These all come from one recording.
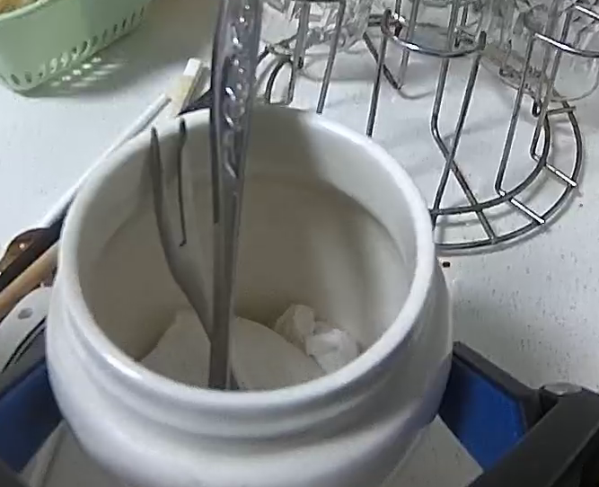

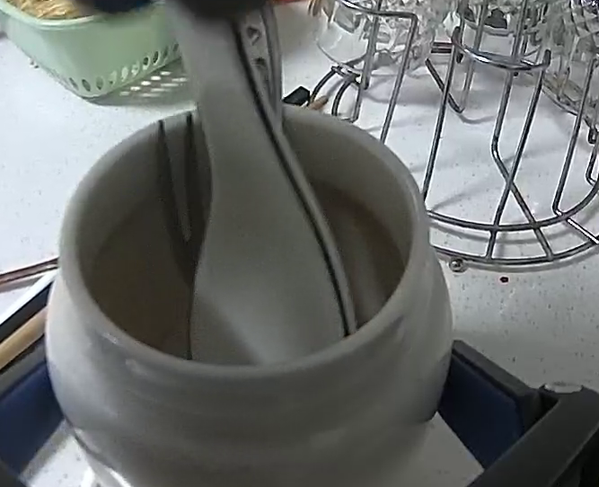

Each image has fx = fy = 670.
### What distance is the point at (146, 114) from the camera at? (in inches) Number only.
13.1

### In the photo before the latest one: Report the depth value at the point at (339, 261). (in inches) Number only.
5.4

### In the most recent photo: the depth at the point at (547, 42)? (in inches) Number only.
11.7

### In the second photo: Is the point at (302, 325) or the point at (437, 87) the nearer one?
point at (302, 325)

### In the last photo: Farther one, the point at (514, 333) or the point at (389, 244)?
point at (514, 333)

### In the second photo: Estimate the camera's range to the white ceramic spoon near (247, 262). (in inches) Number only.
4.2

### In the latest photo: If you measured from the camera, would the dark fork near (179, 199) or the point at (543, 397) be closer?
point at (543, 397)

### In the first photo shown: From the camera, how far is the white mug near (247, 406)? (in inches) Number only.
3.4

